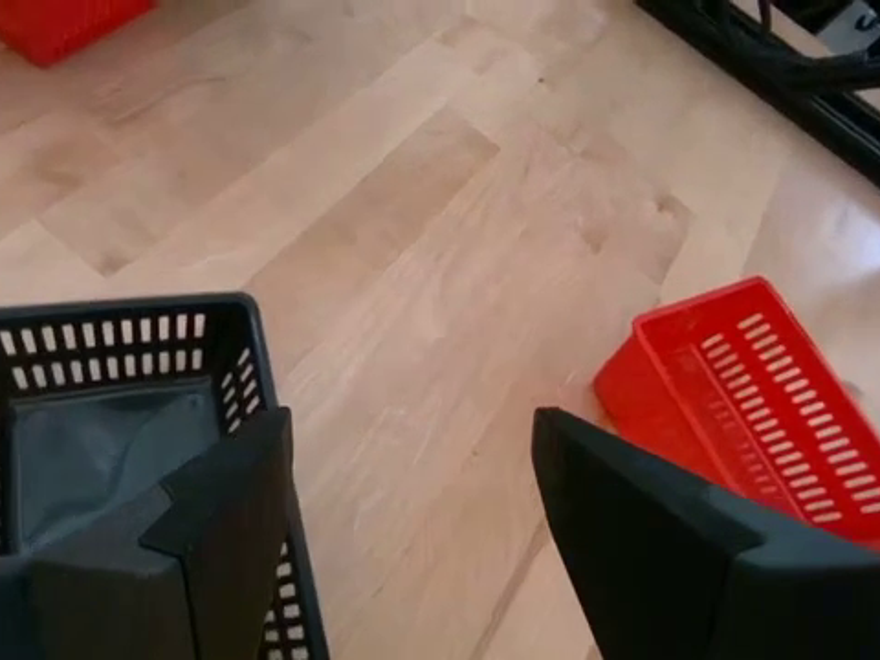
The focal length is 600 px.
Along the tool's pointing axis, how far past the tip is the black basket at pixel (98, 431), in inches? approx. 5 inches
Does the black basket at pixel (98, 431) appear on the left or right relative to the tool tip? left
